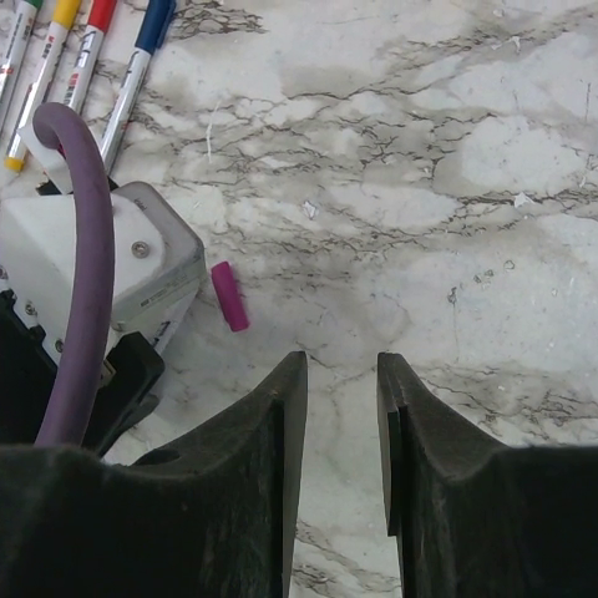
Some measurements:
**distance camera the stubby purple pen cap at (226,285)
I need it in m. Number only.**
0.294

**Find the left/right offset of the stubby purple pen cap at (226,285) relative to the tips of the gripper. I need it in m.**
left 0.074

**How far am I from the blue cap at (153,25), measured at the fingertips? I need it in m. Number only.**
0.276

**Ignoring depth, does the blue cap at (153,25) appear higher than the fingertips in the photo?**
yes

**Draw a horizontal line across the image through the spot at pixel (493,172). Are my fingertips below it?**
yes

